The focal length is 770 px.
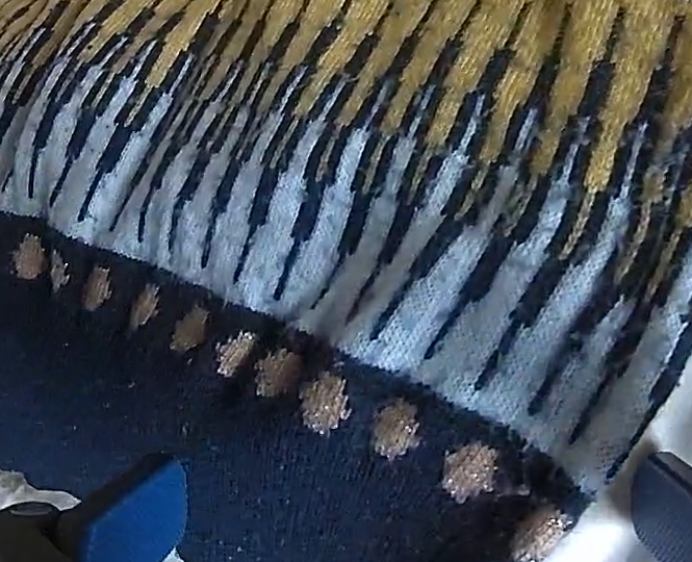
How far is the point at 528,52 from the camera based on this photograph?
0.150m

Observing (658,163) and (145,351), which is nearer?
(658,163)

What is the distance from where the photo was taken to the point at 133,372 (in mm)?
185

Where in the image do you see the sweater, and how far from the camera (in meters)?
(403,23), 0.166 meters

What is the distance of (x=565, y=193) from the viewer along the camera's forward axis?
139mm

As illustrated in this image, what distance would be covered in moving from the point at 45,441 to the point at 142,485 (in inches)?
4.34

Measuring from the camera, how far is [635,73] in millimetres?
137

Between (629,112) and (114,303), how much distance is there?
5.05 inches

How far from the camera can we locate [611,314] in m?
0.132

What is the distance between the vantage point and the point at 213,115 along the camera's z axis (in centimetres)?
18.4

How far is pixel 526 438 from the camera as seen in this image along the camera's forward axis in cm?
13.7

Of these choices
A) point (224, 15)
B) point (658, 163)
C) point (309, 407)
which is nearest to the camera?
point (658, 163)

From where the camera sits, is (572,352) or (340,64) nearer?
(572,352)

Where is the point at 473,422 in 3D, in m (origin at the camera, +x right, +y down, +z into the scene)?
(0.024, 0.026, 0.142)

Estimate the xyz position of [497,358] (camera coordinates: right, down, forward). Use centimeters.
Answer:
(2.8, 1.4, 14.1)

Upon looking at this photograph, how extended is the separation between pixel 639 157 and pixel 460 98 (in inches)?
1.54

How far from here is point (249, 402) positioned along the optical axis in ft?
0.552

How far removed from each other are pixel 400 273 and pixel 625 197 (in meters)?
0.046
